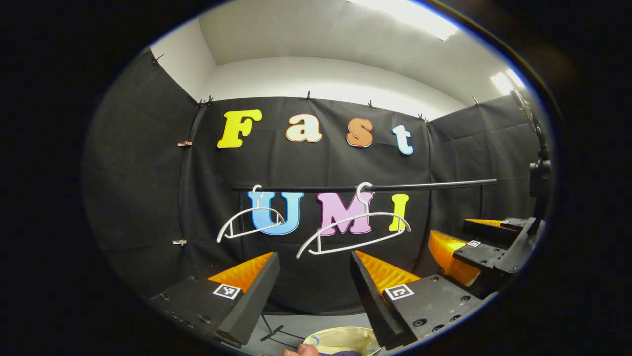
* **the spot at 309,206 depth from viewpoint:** 905 mm
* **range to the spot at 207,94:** 1194 mm
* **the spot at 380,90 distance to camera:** 1406 mm
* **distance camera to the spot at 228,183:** 887 mm
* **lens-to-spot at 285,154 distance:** 954 mm
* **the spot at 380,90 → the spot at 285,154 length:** 1415 mm
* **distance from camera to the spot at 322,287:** 834 mm
